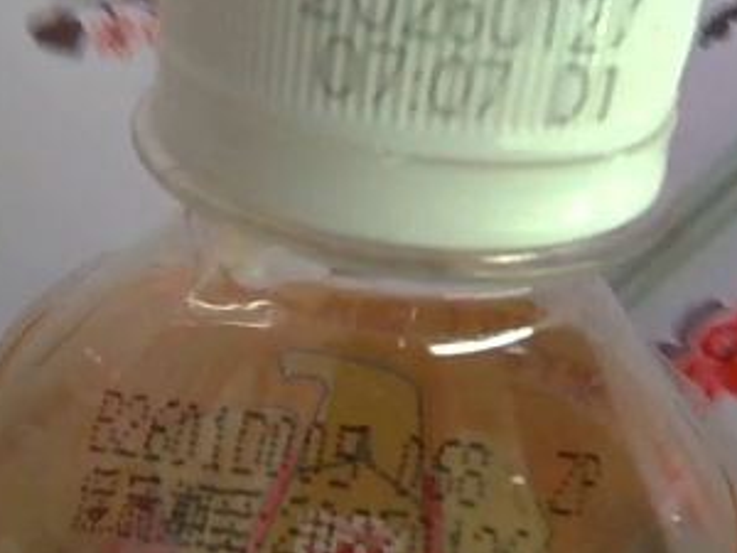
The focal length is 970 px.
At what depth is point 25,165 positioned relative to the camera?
450mm

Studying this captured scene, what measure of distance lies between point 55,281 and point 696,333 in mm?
527

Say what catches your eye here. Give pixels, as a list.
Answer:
- single white cap (431, 8)

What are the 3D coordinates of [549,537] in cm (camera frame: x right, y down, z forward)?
(1.2, 1.7, 6.6)

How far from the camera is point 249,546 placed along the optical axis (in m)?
0.063

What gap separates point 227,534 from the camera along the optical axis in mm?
64

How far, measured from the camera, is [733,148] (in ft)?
2.524

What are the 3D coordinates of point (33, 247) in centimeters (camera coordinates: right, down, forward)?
(-17.4, -1.5, 49.4)

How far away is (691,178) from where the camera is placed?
77.7 cm

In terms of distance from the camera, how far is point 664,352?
0.826 metres

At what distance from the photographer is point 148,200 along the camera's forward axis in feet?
1.668

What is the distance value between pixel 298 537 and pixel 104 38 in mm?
387

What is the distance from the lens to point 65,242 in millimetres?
504
